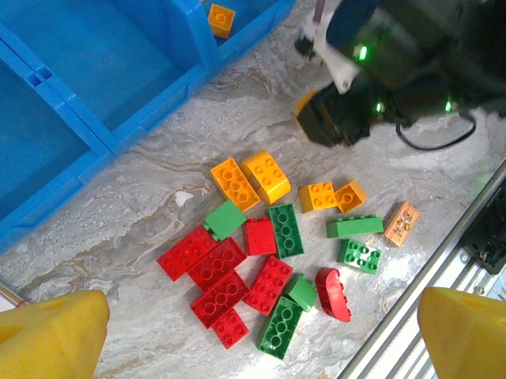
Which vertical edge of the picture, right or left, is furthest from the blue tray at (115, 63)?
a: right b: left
a
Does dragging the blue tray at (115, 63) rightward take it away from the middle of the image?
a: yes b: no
b
